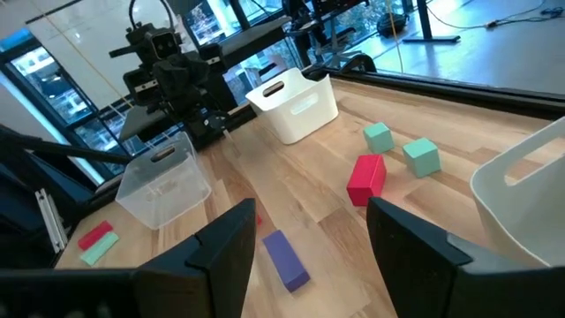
Suppose wrapping paper unrolled sideways across the frame reached the purple-blue block at pixel (293, 273) first and the long red rectangular block at pixel (91, 238) second. Which edge, left or right, did it start at? right
On a centred gripper, which side is a bumper pad against the teal block at pixel (420, 150) least needed, left or right? left
From which side of the photo should a sideways-moving cover start so that the teal block at pixel (420, 150) stays visible longer than the long red rectangular block at pixel (91, 238), right or left? left
If the camera moved only as far as the long red rectangular block at pixel (91, 238) is away, would it still fall short of the purple-blue block at pixel (293, 273)? no
